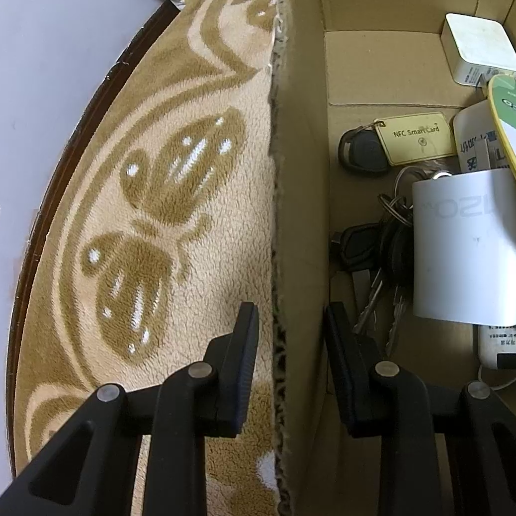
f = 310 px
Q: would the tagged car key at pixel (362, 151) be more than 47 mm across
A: No
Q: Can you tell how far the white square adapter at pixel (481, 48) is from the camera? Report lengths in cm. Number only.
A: 13.9
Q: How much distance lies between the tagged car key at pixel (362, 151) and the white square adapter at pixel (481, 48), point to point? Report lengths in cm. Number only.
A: 11.1
